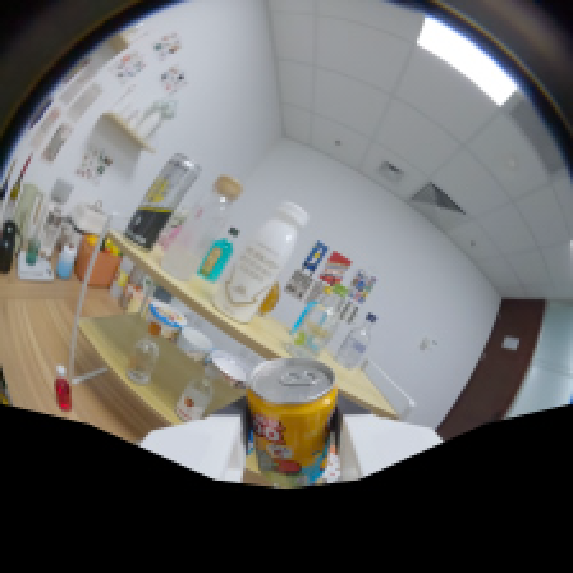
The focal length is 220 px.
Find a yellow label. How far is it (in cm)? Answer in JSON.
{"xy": [159, 195], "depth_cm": 24.6}
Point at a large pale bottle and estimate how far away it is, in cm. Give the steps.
Location: (264, 262)
Edges: (245, 248), (281, 272)
Size in the image = √((281 - 245)² + (272 - 248)²) = 43 px
Physical size ≈ 4.8 cm
Depth = focal length · physical size / size in the image = 220 · 4.8 / 43 = 24.6 cm
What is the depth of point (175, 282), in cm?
23.6
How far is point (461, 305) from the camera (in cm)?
197.2
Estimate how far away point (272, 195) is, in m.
2.092
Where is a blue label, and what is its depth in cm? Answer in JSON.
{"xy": [218, 257], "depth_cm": 35.3}
